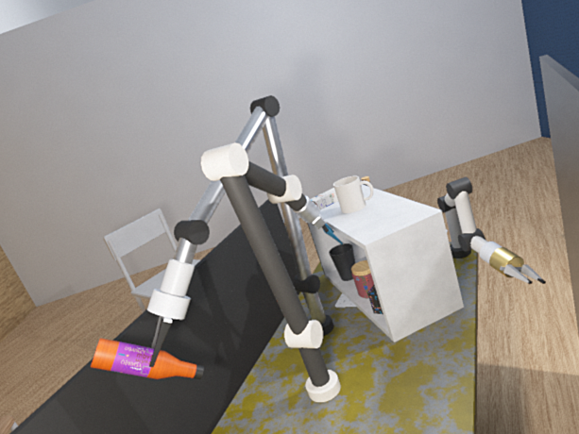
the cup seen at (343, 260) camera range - 1.54 m
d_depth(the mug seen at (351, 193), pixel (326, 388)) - 0.28 m
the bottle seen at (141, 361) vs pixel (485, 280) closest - the bottle seen at (141, 361)
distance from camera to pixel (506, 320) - 2.10 m
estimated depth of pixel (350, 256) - 1.54 m
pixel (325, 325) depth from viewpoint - 1.33 m
